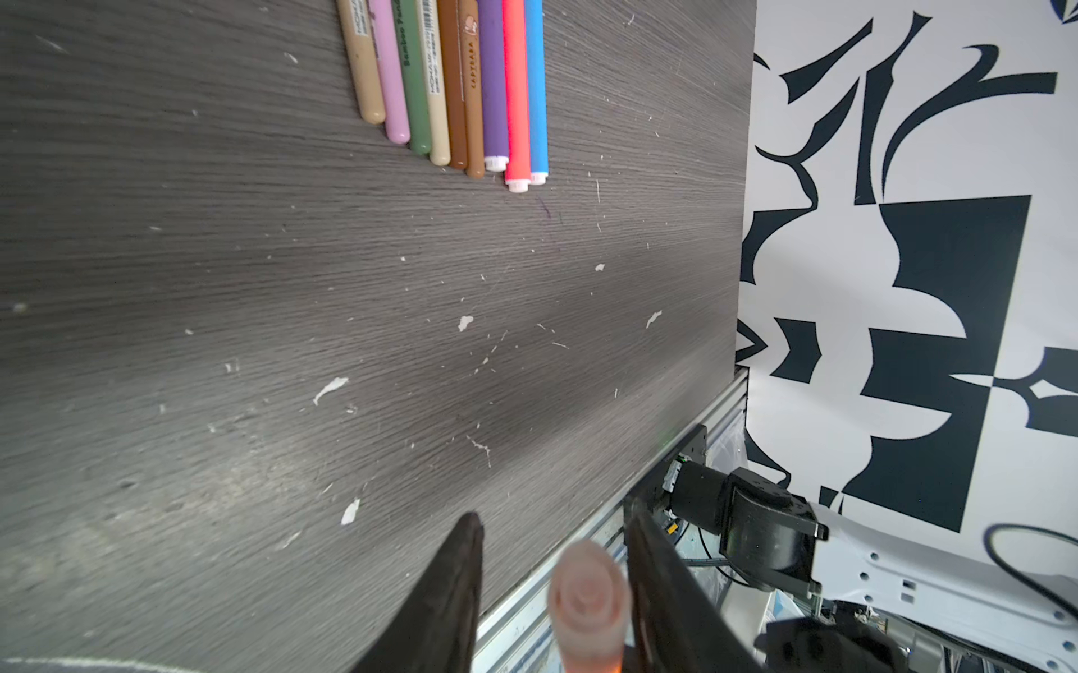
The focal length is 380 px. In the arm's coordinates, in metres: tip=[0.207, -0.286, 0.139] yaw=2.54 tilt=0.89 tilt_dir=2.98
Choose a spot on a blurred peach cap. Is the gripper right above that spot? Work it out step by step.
Blurred peach cap: at (589, 595)
Spot straight below the gripper: (549, 538)
Error right in the image ≈ -0.006 m, after correcting for the viewing angle (in raw pixels, the point is right of the landing spot)
Error up in the image ≈ 0.000 m
Image right, in the arm's axes = (cos(yaw), sin(yaw)) = (cos(2.54), sin(2.54)) = (-0.824, 0.566)
Image up, in the arm's axes = (-sin(yaw), cos(yaw)) = (-0.566, -0.824)
Move = error right × image right + error up × image up = -0.006 × (-0.824, 0.566) + 0.000 × (-0.566, -0.824) = (0.005, -0.003) m
New position = tip + move = (0.207, -0.286) + (0.005, -0.003) = (0.212, -0.289) m
Length of the move = √(0.005² + (-0.003)²) = 0.006 m
Lined up (within 0.02 m)? 0.006 < 0.02, so yes
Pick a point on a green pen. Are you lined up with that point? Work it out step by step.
Green pen: at (415, 88)
Spot straight below the gripper: (549, 538)
Error right in the image ≈ 0.036 m, after correcting for the viewing angle (in raw pixels, the point is left of the landing spot)
Error up in the image ≈ 0.142 m
Image right, in the arm's axes = (cos(yaw), sin(yaw)) = (cos(2.54), sin(2.54)) = (-0.824, 0.566)
Image up, in the arm's axes = (-sin(yaw), cos(yaw)) = (-0.566, -0.824)
Move = error right × image right + error up × image up = 0.036 × (-0.824, 0.566) + 0.142 × (-0.566, -0.824) = (-0.110, -0.097) m
New position = tip + move = (0.207, -0.286) + (-0.110, -0.097) = (0.097, -0.383) m
Length of the move = √((-0.110)² + (-0.097)²) = 0.147 m
Lined up (within 0.02 m)? 0.147 ≥ 0.02, so no
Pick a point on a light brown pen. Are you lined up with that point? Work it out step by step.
Light brown pen: at (474, 88)
Spot straight below the gripper: (549, 538)
Error right in the image ≈ 0.068 m, after correcting for the viewing angle (in raw pixels, the point is left of the landing spot)
Error up in the image ≈ 0.151 m
Image right, in the arm's axes = (cos(yaw), sin(yaw)) = (cos(2.54), sin(2.54)) = (-0.824, 0.566)
Image up, in the arm's axes = (-sin(yaw), cos(yaw)) = (-0.566, -0.824)
Move = error right × image right + error up × image up = 0.068 × (-0.824, 0.566) + 0.151 × (-0.566, -0.824) = (-0.141, -0.086) m
New position = tip + move = (0.207, -0.286) + (-0.141, -0.086) = (0.066, -0.372) m
Length of the move = √((-0.141)² + (-0.086)²) = 0.165 m
Lined up (within 0.02 m)? 0.165 ≥ 0.02, so no
